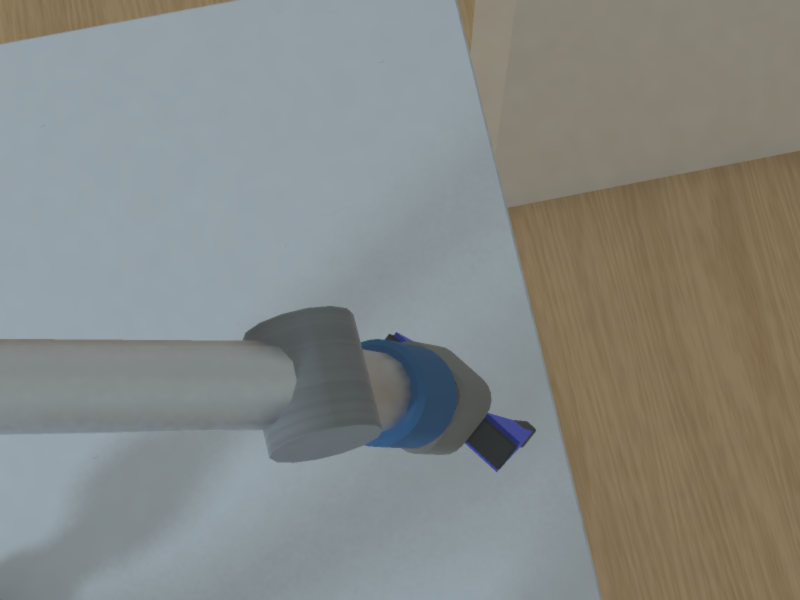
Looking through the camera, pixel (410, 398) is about 88 centimeters away.
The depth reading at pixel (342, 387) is 80 centimeters.
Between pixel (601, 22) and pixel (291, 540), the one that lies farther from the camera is pixel (601, 22).
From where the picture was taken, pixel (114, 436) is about 140 centimeters away.
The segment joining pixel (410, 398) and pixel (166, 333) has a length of 58 centimeters.
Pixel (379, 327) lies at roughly 143 centimeters from the camera.
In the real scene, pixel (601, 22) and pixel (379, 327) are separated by 53 centimeters, point to point.
